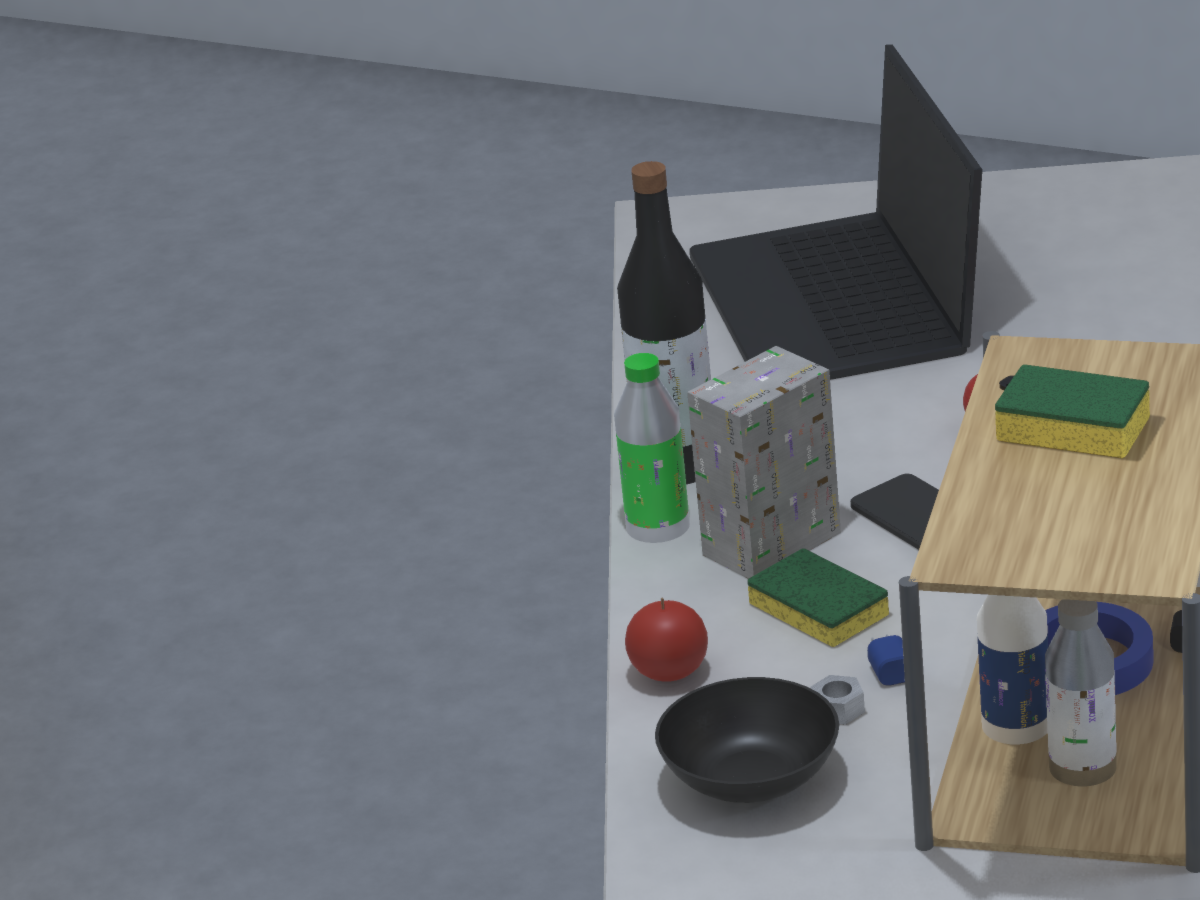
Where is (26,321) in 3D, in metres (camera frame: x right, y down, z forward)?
(-0.914, -0.205, 5.716)

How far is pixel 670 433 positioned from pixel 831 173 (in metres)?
2.833

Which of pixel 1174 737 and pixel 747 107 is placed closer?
pixel 1174 737

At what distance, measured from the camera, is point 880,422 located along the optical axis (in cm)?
331.1

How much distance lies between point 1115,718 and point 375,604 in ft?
7.311

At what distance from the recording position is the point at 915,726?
2688 millimetres

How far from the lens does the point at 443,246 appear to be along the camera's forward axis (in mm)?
5805

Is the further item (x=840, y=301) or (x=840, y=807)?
(x=840, y=301)

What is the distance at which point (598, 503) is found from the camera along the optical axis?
506.8cm

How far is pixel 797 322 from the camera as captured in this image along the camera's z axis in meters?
3.466

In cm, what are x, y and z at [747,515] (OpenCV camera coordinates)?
(12.6, 5.6, 306.3)

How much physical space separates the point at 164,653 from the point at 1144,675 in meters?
2.196

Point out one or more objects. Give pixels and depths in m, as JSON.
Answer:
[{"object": "plug", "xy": [887, 659], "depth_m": 2.929}, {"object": "box", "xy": [764, 461], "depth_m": 3.052}]

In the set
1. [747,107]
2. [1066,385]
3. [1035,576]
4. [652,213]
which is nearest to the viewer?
[1035,576]

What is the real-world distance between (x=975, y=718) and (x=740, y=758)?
192mm

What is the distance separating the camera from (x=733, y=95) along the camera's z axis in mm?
6148

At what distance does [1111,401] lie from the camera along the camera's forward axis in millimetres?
2762

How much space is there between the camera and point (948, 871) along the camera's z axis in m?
2.722
